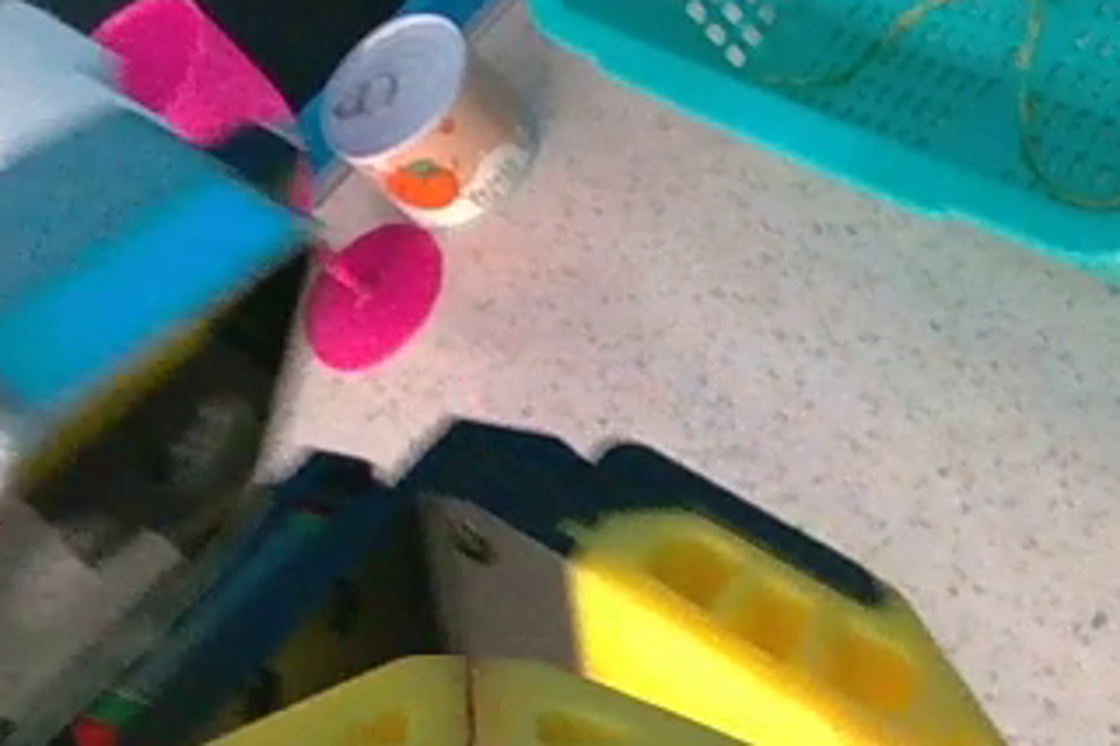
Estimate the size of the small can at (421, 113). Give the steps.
Actual span: about 9.5 cm
Edges: (357, 49), (505, 197)
Span in the image = sqrt((505 - 357)^2 + (197 - 49)^2) = 209 px
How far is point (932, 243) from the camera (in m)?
0.474
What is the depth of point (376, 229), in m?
0.635
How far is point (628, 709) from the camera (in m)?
0.082
